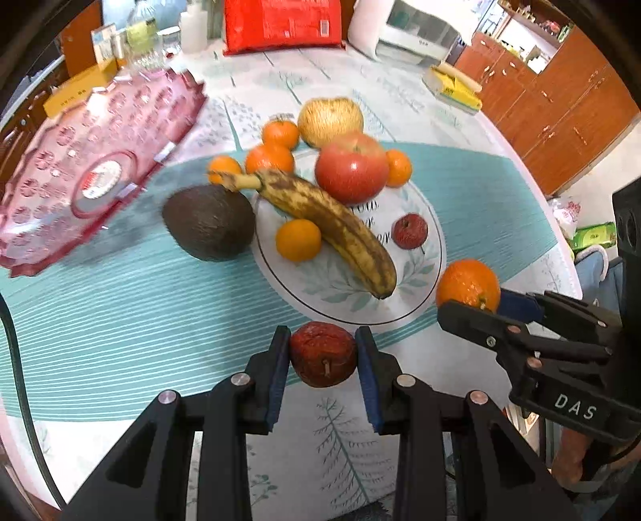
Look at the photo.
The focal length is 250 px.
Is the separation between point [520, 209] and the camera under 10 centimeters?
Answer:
No
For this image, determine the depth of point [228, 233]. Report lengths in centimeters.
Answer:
Approximately 15.4 centimeters
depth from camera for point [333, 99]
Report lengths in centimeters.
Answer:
Approximately 21.4 centimeters
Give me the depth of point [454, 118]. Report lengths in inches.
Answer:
Approximately 15.8 inches
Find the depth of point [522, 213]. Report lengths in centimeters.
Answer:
Approximately 33.3 centimeters
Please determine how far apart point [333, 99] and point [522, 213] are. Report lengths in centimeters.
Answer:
Approximately 38.7 centimeters
